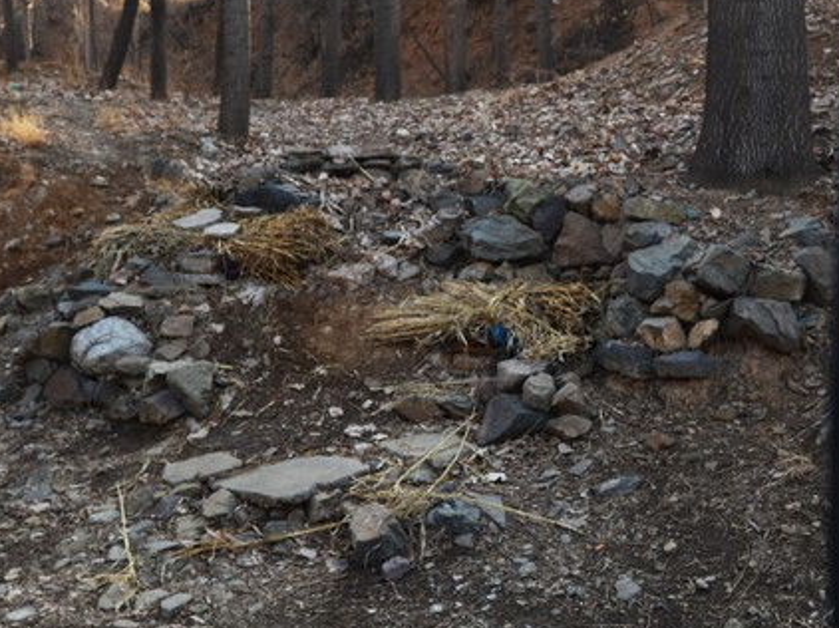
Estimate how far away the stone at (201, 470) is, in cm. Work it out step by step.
Endpoints: (161, 478), (239, 459)
Actual size ≈ 38.1 cm
Size in pixels = √((239 − 161)² + (478 − 459)²) = 80 px
Focal length ≈ 990 px
Depth = focal length × actual size ÷ size in pixels = 990 × 38.1 ÷ 80 = 471.5 cm
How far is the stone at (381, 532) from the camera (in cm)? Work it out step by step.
Endpoints: (378, 502), (378, 568)
Actual size ≈ 25.8 cm
Size in pixels = 568 − 502 = 66 px
Depth = focal length × actual size ÷ size in pixels = 990 × 25.8 ÷ 66 = 387.0 cm
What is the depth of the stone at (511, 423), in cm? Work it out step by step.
Endpoints: (475, 438), (545, 414)
Actual size ≈ 36.0 cm
Size in pixels = √((545 − 475)² + (438 − 414)²) = 74 px
Depth = focal length × actual size ÷ size in pixels = 990 × 36.0 ÷ 74 = 481.6 cm
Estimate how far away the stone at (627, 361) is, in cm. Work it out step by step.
Endpoints: (592, 351), (653, 363)
Actual size ≈ 32.2 cm
Size in pixels = √((653 − 592)² + (363 − 351)²) = 62 px
Depth = focal length × actual size ÷ size in pixels = 990 × 32.2 ÷ 62 = 514.2 cm
